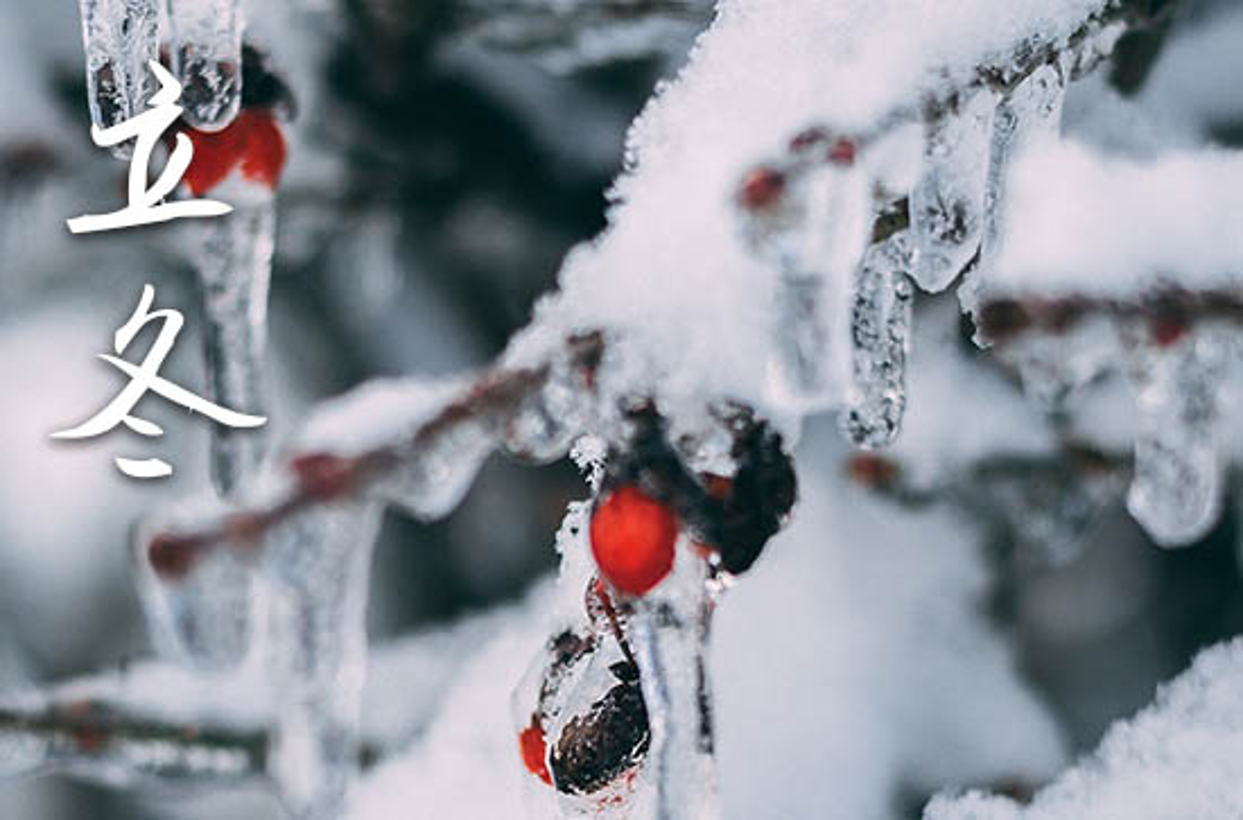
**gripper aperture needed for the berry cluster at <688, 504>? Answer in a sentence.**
Edge to edge, the berry cluster at <688, 504> spans 13 mm.

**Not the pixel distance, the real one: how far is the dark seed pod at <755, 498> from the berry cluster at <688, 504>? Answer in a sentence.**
The direct distance between the dark seed pod at <755, 498> and the berry cluster at <688, 504> works out to 4 mm.

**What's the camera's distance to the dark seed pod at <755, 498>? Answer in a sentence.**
Relative to the camera, the dark seed pod at <755, 498> sits at a depth of 144 mm.

